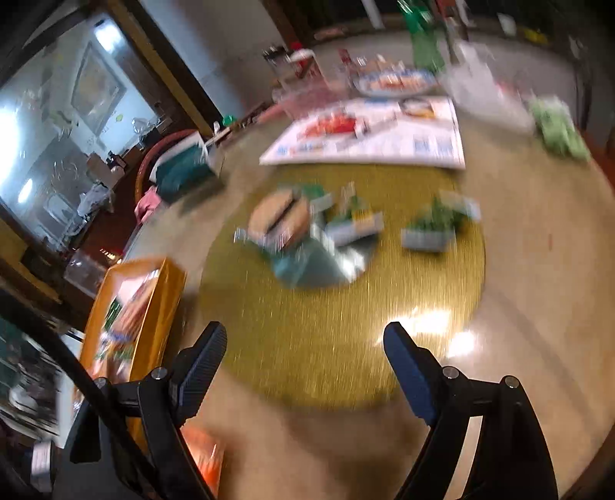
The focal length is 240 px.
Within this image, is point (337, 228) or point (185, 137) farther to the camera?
point (185, 137)

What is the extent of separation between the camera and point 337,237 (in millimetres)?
200

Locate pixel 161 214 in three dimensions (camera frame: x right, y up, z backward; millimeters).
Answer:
(-364, 117, -515)

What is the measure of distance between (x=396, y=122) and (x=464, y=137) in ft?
0.352

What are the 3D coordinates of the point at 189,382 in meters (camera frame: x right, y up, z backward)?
(-0.041, -0.043, -0.069)

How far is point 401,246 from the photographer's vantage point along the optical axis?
199mm

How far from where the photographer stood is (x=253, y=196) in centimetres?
33.0

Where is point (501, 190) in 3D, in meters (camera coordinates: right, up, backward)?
(0.226, 0.080, -0.195)

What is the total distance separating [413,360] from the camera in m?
0.078

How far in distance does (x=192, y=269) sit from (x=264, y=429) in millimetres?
251

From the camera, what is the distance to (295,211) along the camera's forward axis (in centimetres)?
24.1

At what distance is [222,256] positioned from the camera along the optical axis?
0.286 m

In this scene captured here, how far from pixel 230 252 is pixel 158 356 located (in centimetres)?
15.5

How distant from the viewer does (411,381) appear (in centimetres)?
7.5

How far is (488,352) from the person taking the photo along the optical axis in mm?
136

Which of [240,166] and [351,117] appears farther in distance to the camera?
[240,166]

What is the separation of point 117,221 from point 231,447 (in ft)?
4.170

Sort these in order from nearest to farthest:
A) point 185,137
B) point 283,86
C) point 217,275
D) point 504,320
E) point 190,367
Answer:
point 190,367 < point 504,320 < point 217,275 < point 283,86 < point 185,137

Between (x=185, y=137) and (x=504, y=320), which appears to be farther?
(x=185, y=137)

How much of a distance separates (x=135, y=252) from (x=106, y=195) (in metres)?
0.809

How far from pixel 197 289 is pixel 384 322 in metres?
0.248

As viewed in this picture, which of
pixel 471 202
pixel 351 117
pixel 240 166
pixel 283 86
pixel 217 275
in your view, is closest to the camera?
pixel 471 202

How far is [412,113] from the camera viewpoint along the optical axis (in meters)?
0.299
